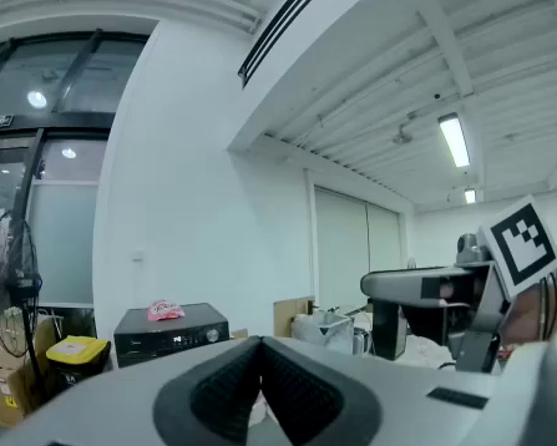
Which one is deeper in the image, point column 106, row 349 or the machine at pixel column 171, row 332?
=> point column 106, row 349
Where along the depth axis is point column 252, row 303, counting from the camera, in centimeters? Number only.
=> 180.1
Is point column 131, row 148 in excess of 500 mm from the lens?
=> yes
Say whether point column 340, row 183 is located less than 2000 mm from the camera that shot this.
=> no
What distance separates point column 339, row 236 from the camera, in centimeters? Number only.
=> 309.4
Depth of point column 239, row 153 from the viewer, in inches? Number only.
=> 79.5
